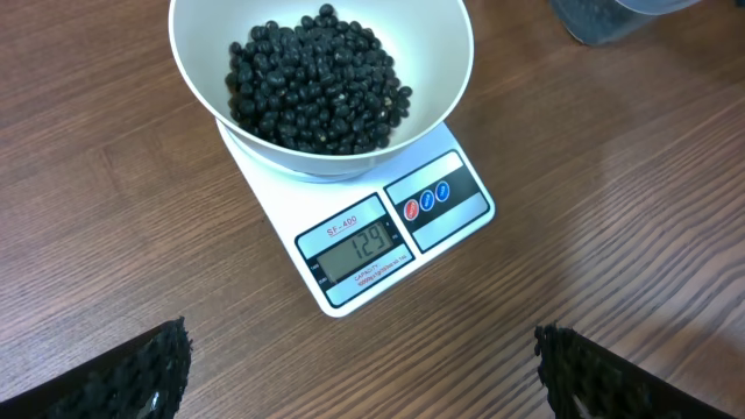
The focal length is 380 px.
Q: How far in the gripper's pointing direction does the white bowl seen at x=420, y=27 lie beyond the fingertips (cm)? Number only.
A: 21.8
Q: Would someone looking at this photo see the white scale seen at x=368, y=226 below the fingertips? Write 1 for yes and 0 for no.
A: 0
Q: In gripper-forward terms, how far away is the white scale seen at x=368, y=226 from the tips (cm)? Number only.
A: 16.3
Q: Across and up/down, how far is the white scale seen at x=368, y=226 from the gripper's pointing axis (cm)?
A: left by 0.4 and down by 5.5
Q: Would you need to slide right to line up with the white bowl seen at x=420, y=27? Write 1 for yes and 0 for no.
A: 1
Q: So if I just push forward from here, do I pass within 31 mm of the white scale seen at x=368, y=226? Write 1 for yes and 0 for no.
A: 0
